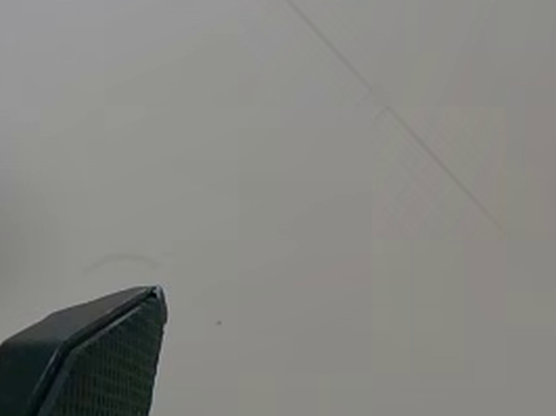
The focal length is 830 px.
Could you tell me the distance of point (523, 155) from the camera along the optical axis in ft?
1.26

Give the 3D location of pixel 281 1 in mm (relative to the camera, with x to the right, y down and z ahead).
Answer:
(3, -99, 399)

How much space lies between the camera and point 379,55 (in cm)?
39.6

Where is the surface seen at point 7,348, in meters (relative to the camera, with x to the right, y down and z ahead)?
(-0.025, 0.013, 0.080)

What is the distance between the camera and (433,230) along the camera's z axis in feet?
1.13

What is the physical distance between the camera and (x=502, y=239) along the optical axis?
1.150 feet

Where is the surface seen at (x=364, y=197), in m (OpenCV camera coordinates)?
(0.037, -0.004, 0.348)

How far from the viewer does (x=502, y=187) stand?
36.8 cm

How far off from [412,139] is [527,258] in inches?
2.91

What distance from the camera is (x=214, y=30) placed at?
1.243 ft

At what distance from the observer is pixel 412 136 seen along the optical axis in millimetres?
373

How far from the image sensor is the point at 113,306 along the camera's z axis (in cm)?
9.4

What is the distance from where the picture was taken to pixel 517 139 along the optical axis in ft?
1.27
